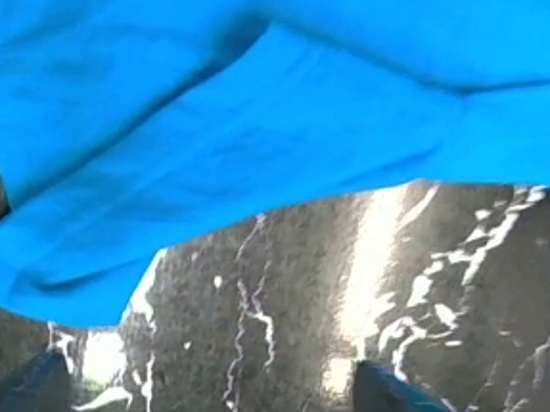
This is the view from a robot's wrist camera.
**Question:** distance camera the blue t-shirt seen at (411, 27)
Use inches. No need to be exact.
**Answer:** roughly 11 in

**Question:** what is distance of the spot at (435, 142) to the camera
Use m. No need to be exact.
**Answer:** roughly 0.30 m

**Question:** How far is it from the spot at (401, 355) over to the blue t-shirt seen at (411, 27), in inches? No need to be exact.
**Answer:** roughly 6 in

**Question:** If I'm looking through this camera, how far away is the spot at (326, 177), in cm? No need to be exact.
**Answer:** roughly 28 cm

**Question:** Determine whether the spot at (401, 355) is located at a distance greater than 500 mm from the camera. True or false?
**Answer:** false

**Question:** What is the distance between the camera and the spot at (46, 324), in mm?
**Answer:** roughly 281 mm

